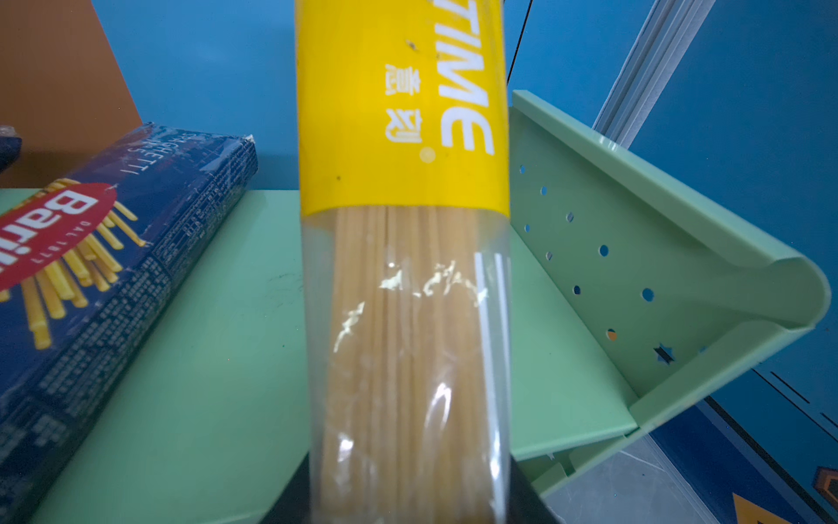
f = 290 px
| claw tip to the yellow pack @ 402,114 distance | 3.4 in |
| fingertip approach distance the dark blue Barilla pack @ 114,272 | 1.7 in |
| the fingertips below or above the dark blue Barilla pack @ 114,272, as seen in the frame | below |
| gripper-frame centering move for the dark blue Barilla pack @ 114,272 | 4.6 in to the left / 1.2 in up |
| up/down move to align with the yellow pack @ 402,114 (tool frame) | 3.3 in up |
